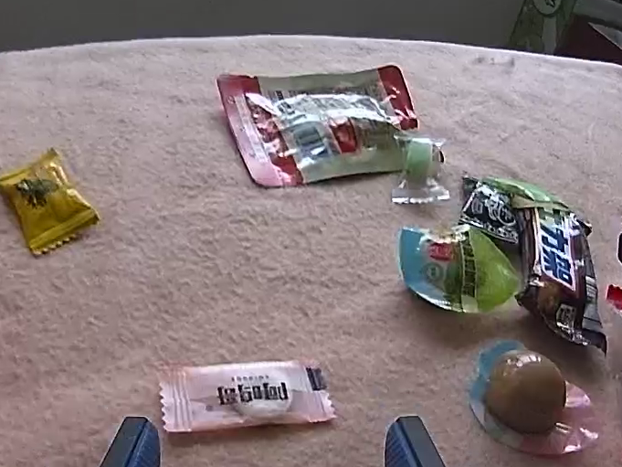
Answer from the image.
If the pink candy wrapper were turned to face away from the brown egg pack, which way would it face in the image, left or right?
Left.

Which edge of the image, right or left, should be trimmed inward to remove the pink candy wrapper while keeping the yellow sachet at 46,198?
Right.

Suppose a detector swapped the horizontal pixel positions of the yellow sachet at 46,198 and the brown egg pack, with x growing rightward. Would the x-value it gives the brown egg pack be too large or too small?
Too small.

